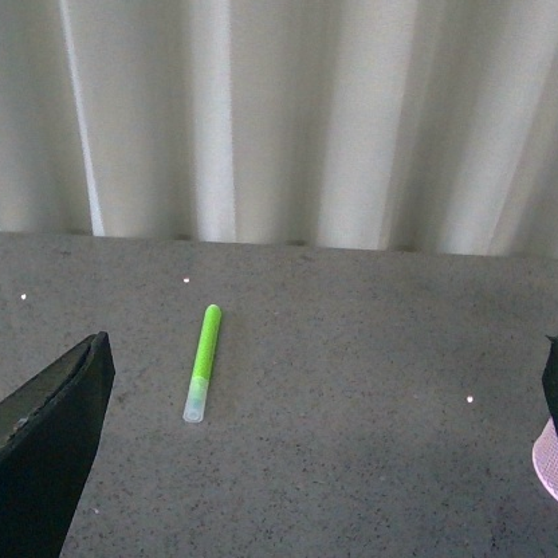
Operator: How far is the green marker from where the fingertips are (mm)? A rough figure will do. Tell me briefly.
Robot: Something like 359 millimeters.
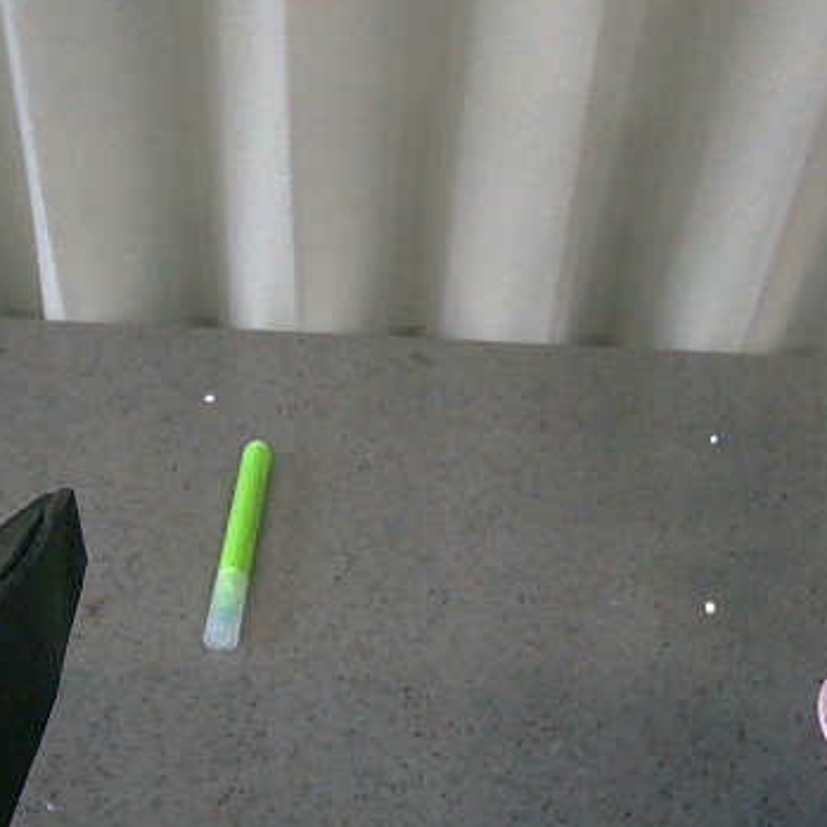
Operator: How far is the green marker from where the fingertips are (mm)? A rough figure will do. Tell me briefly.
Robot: Something like 360 millimeters.
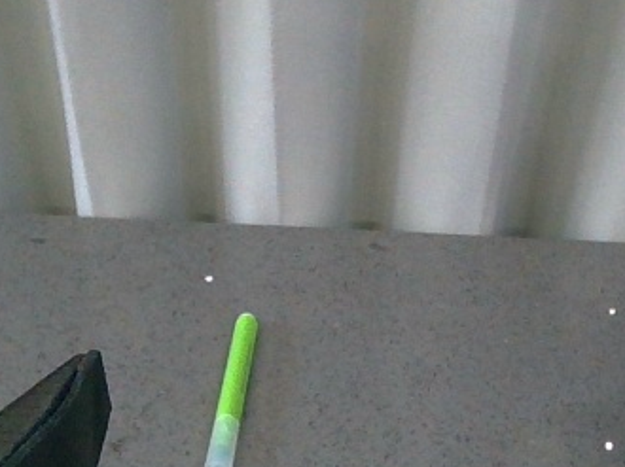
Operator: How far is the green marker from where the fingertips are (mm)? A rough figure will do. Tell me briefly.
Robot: Something like 359 millimeters.
